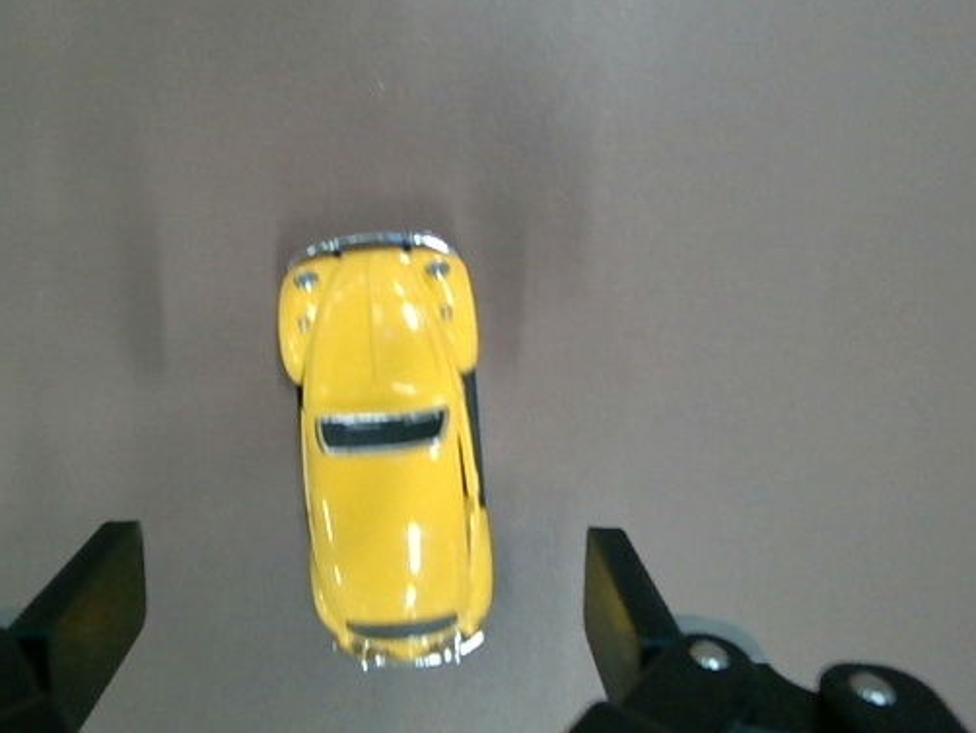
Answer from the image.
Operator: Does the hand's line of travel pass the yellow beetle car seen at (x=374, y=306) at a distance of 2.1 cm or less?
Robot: No.
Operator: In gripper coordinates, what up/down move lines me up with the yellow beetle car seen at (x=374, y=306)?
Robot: Move 5.0 cm up.
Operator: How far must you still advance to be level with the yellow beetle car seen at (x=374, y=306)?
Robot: 1.1 cm along the approach axis.
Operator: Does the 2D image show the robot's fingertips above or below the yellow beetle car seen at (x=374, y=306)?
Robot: In the 2D image, the robot's fingertips are below the yellow beetle car seen at (x=374, y=306).
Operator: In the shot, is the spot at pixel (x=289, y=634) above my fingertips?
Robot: No.
